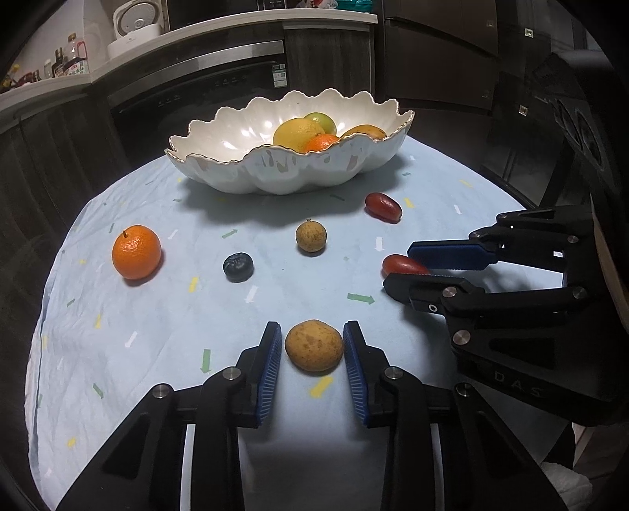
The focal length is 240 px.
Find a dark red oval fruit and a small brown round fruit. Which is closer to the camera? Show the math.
Dark red oval fruit: pixel (381, 204), depth ≈ 18.4 cm
Small brown round fruit: pixel (313, 344), depth ≈ 10.2 cm
Depths: 10.2 < 18.4
Closer: small brown round fruit
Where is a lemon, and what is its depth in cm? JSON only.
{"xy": [293, 133], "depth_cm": 21.3}
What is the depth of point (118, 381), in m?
0.105
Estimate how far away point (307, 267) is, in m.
0.162
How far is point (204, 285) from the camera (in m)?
0.159
